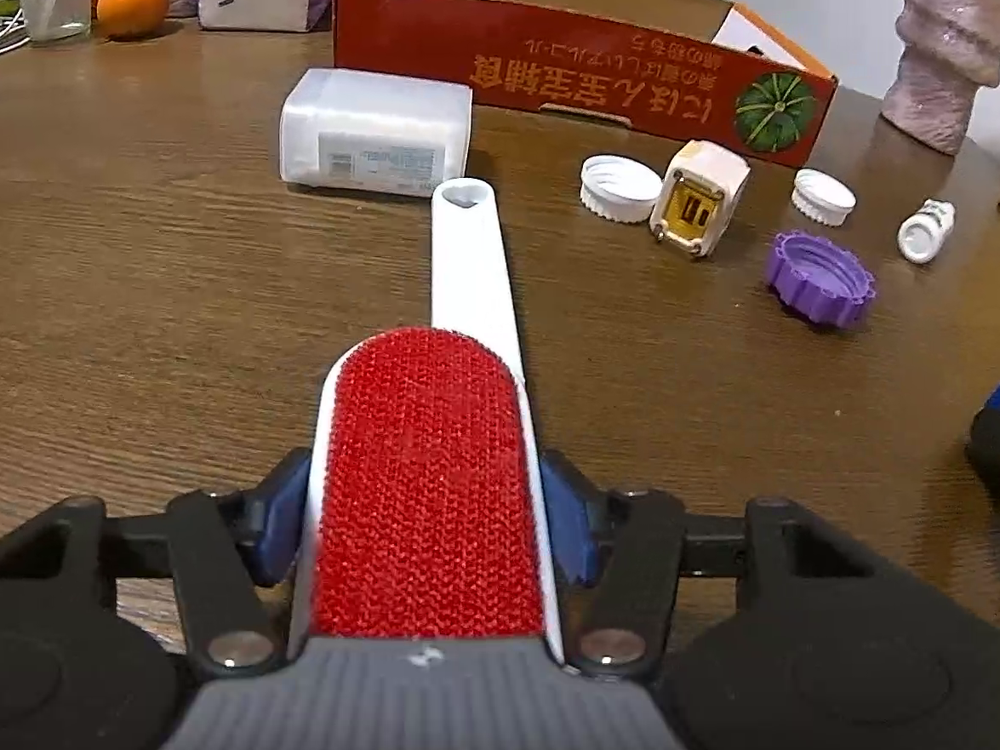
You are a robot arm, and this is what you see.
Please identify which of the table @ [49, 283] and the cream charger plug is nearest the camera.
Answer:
The table
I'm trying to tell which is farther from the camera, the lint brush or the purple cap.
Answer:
The purple cap
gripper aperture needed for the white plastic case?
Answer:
About 3.1in
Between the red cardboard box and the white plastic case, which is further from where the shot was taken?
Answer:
The red cardboard box
